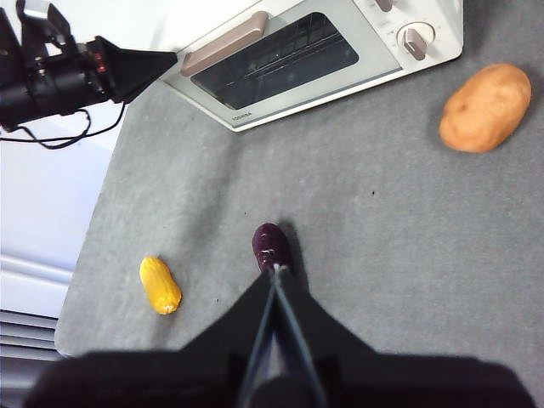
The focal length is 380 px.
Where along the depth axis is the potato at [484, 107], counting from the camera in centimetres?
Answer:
35.2cm
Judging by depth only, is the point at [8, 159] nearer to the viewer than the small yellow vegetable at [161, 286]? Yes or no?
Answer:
No
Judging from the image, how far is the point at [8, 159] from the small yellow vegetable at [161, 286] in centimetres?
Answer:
112.9cm
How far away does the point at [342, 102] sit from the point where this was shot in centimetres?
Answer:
54.5cm
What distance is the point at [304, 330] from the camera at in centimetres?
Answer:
8.8cm
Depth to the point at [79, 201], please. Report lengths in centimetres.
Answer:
151.5cm
